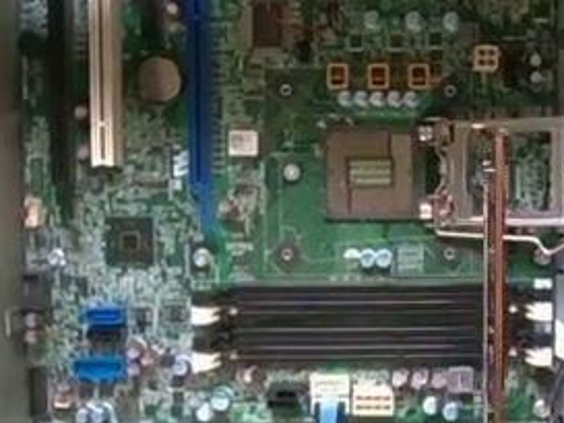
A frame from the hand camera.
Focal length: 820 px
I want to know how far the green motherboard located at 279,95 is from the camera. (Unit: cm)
Estimated at 37.6 cm.

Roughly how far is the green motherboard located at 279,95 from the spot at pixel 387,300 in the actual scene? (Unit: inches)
The distance is about 4.1 in.

